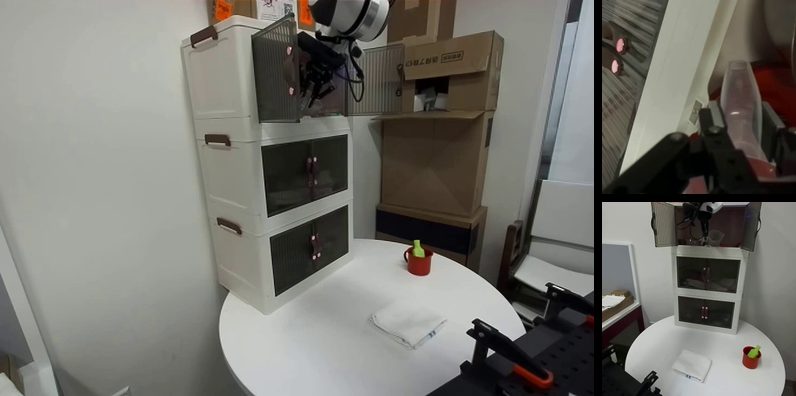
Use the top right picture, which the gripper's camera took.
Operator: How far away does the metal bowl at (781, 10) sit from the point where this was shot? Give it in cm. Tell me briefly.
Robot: Close to 21.4 centimetres.
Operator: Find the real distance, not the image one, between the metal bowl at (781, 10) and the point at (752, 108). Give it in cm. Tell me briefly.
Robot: Approximately 9.7 centimetres.
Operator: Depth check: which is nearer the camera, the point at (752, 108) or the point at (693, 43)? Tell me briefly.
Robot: Should be the point at (752, 108).
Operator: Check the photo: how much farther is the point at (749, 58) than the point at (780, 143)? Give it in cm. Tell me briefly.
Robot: by 14.1 centimetres
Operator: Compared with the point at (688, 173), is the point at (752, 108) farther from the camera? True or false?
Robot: true
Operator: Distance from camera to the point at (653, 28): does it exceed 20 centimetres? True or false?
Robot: true
